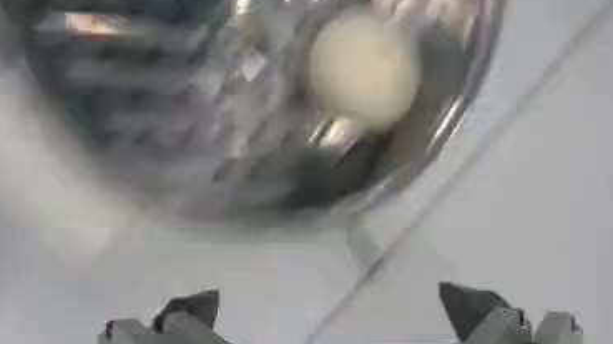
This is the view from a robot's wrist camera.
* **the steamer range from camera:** 297 millimeters
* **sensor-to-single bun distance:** 329 millimeters
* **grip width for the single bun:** 73 millimeters
